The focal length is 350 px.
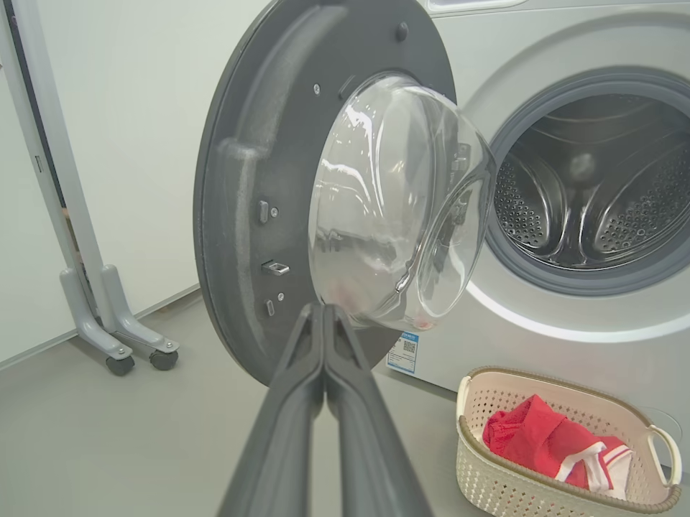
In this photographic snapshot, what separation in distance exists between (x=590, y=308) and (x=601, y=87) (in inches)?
13.11

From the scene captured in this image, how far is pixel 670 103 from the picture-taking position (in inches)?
18.95

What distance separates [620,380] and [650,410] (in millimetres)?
66

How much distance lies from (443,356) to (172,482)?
52.2 centimetres

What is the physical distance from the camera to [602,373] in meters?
0.590

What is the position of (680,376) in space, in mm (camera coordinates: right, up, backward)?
(512, -180, -541)

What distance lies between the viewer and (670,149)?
0.498 meters

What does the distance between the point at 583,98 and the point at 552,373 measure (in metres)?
0.441

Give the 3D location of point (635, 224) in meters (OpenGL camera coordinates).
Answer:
(0.442, 0.052, -0.556)

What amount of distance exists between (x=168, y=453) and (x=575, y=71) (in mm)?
817

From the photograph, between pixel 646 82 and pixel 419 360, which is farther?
pixel 419 360

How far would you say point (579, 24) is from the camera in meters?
0.490

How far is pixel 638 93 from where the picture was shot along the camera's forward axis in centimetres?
49.4

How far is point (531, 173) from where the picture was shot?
60.1 centimetres

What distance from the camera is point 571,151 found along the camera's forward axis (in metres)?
0.559

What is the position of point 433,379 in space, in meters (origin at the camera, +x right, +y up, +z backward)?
(0.181, -0.249, -0.721)

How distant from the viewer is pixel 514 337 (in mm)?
645

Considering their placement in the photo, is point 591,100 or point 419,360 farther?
point 419,360

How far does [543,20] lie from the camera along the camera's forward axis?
50.7cm

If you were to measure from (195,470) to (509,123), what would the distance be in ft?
2.356

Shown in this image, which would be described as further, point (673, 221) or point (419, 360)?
point (419, 360)
